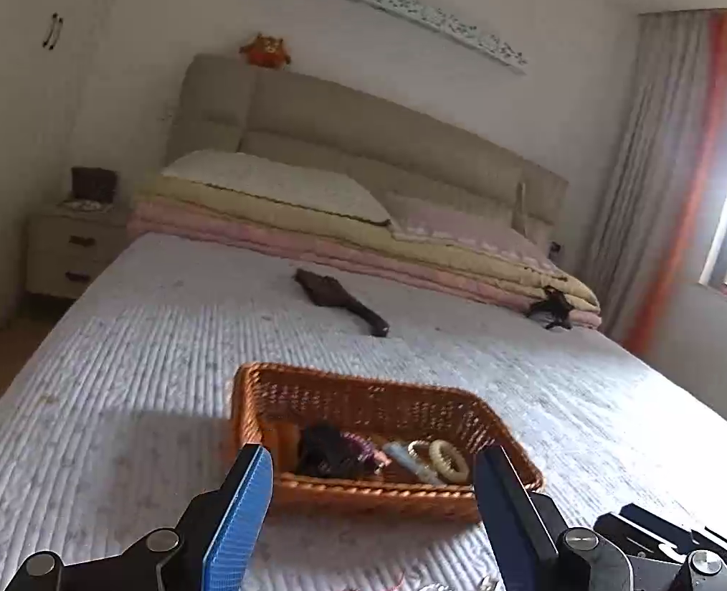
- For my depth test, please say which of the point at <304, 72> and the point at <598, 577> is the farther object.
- the point at <304, 72>
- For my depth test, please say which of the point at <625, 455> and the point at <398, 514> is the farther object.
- the point at <625, 455>
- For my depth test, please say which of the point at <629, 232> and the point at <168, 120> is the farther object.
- the point at <629, 232>
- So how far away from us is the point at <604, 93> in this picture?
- about 2.2 metres
